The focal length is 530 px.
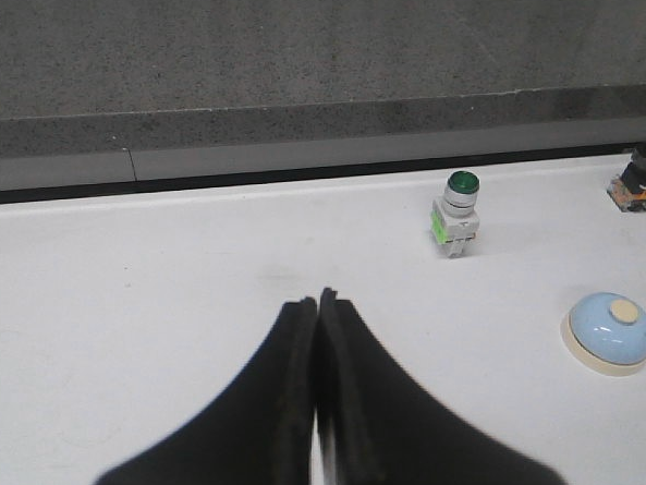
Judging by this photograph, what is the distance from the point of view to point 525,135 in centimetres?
56.5

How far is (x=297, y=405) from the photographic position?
80 mm

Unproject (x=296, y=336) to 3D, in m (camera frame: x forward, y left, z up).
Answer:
(0.103, 0.005, -0.018)

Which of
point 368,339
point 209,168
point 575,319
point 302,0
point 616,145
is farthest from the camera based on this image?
point 302,0

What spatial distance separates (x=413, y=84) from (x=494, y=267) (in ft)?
0.63

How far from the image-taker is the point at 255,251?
19.27 inches

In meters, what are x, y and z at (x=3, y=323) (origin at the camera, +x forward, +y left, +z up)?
(0.425, 0.251, -0.063)

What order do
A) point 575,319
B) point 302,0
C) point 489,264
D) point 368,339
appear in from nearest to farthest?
point 368,339 < point 575,319 < point 489,264 < point 302,0

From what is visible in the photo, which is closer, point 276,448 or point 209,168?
point 276,448

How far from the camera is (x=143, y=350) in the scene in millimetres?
415

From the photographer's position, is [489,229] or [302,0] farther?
[302,0]

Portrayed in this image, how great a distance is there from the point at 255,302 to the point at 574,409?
25.3 cm

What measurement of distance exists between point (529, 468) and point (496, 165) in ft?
1.85

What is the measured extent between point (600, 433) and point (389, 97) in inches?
12.55

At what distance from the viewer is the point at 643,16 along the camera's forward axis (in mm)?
643

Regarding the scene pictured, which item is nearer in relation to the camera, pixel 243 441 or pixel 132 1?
pixel 243 441

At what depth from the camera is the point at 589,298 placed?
43.4 cm

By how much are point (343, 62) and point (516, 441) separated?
14.81 inches

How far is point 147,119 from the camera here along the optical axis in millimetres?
468

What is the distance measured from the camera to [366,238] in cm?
50.8

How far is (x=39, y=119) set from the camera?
45.0cm

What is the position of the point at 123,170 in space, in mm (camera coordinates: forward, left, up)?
(520, 195, 71)

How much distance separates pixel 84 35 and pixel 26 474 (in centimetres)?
42.4
